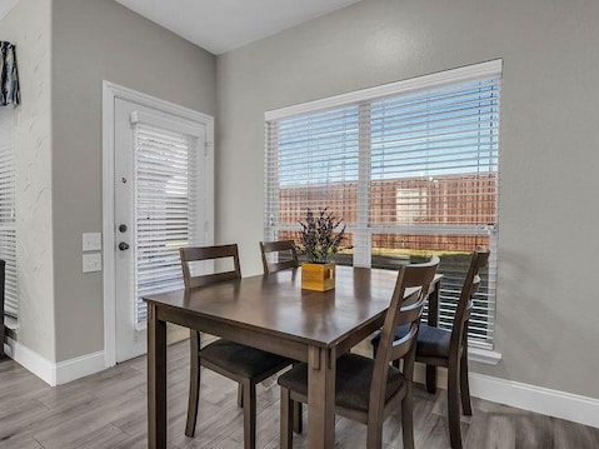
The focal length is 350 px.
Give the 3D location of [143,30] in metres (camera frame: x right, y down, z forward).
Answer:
(-1.28, -1.58, 2.80)

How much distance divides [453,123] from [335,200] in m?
1.01

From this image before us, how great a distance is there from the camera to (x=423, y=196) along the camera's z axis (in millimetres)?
2502

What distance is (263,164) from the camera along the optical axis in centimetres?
320

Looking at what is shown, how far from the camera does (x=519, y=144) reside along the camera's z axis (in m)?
2.15

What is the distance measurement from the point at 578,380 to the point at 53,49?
3.78 m

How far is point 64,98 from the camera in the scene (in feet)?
7.58

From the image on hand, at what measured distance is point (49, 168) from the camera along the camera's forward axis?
2268 millimetres

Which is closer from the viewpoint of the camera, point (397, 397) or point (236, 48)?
point (397, 397)

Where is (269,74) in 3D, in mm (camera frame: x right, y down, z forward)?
(-277, -1353, 3143)

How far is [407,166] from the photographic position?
255 cm

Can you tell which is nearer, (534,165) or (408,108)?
(534,165)

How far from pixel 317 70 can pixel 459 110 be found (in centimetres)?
117

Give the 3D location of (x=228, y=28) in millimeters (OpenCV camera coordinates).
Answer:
(-623, -1700, 3003)

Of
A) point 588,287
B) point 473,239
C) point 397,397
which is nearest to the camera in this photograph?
point 397,397

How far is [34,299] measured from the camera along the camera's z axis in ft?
8.12

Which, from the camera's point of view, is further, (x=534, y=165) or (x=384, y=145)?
(x=384, y=145)

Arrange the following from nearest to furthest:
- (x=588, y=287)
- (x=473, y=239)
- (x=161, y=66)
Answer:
(x=588, y=287)
(x=473, y=239)
(x=161, y=66)

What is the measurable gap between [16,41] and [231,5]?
166cm

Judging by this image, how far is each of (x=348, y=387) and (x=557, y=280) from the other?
1.50 m

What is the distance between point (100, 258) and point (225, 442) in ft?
5.24

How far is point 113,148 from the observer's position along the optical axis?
8.53 feet

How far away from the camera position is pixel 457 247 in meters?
2.39
